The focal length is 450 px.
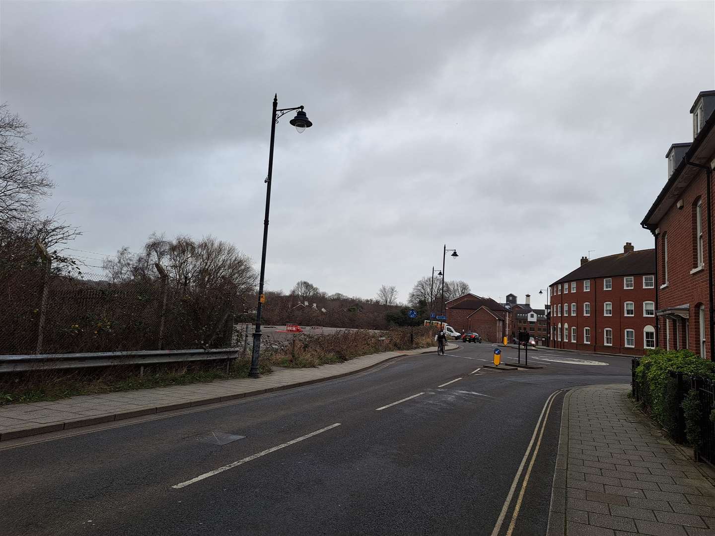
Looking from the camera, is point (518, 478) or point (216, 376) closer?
point (518, 478)

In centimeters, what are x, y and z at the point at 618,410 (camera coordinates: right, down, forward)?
(652, 357, 1112)

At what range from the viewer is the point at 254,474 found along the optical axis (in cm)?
518

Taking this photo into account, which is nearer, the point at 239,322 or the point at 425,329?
the point at 239,322

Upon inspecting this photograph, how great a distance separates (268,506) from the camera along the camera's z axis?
14.1 feet

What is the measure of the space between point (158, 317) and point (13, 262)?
3.51 m

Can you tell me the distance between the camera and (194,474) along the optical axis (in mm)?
5066

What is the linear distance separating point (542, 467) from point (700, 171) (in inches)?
413

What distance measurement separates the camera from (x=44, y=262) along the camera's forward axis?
9.05 metres

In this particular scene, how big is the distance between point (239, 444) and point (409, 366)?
15117 mm

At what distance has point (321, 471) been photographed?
17.7 feet

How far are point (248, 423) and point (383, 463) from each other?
294 cm

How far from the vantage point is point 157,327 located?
1148 cm

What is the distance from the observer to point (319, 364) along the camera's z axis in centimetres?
1827

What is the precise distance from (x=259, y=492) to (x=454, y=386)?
10684 mm

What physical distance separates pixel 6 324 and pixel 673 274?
63.7 feet

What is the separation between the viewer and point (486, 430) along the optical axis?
8305 millimetres

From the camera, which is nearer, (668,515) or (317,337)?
(668,515)

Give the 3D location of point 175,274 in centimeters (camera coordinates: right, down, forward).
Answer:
(-512, 19, 1252)

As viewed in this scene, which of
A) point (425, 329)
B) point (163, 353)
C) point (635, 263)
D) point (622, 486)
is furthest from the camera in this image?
point (635, 263)

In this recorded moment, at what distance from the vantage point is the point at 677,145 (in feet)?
52.2

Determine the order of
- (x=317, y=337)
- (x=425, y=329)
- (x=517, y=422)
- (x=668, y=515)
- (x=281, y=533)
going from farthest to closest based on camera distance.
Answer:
(x=425, y=329) → (x=317, y=337) → (x=517, y=422) → (x=668, y=515) → (x=281, y=533)

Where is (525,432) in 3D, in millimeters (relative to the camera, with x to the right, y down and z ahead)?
(3168, 3102, 8414)
